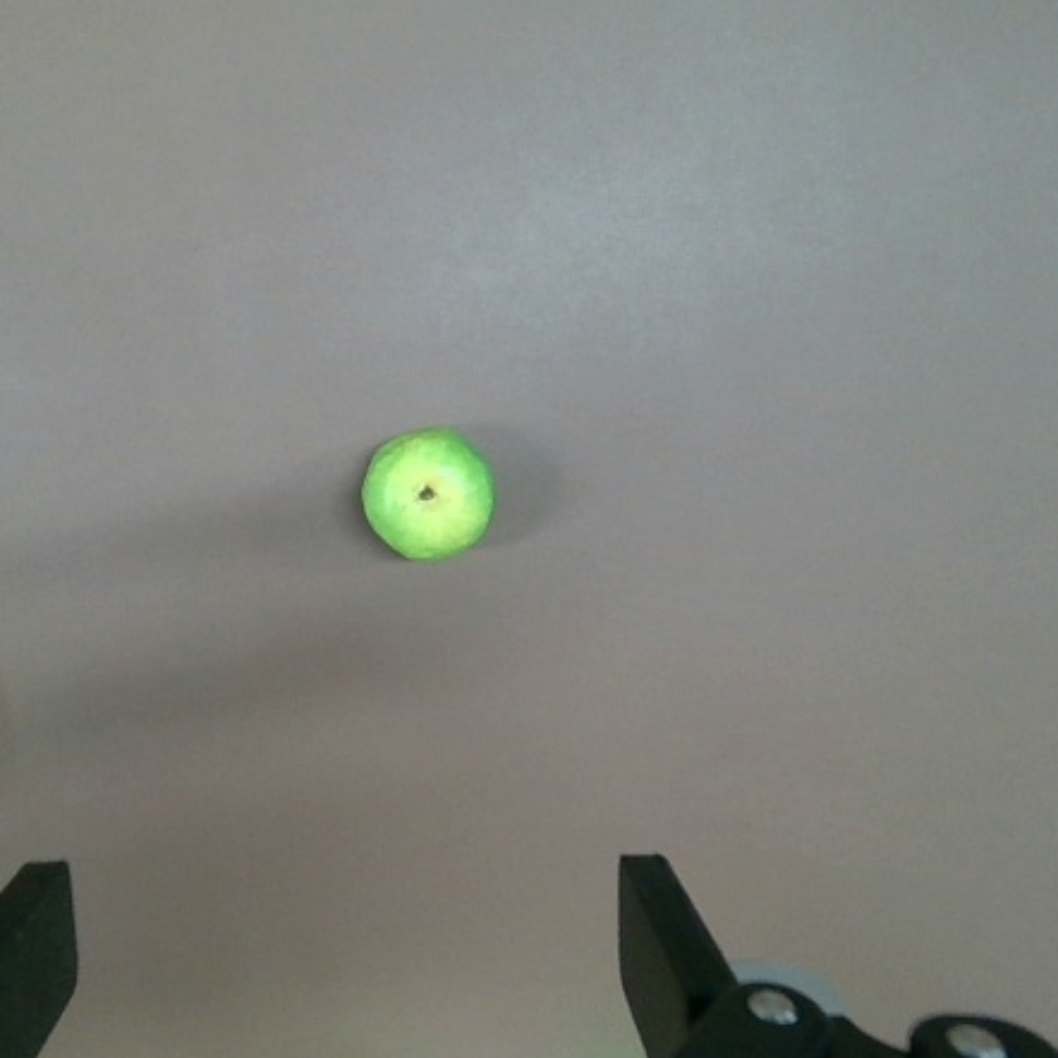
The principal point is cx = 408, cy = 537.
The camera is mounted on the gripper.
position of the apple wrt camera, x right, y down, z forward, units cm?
(1.1, -2.6, 52.3)

